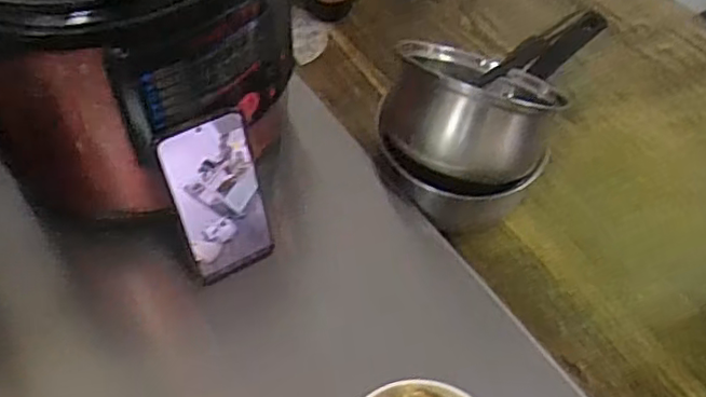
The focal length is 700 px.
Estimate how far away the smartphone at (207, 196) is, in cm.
59.0
